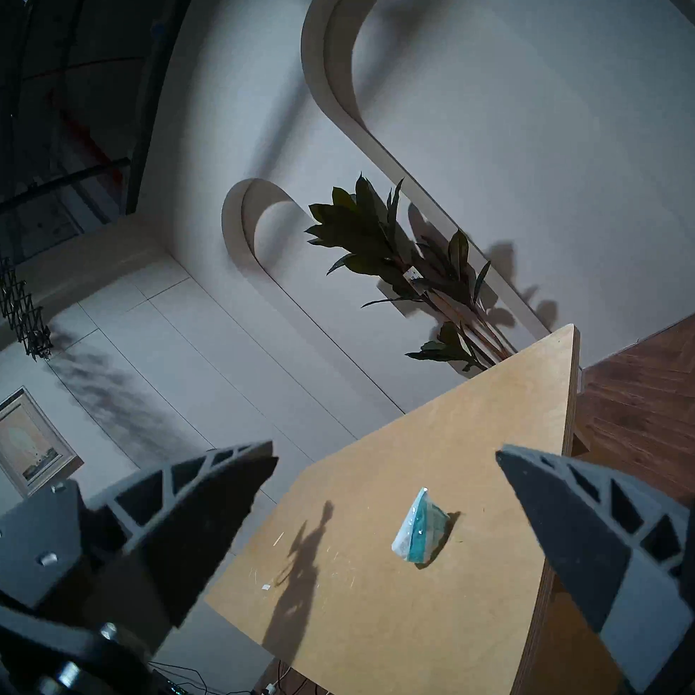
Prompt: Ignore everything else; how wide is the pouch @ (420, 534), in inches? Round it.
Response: 2 in

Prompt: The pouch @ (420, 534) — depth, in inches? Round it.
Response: 15 in

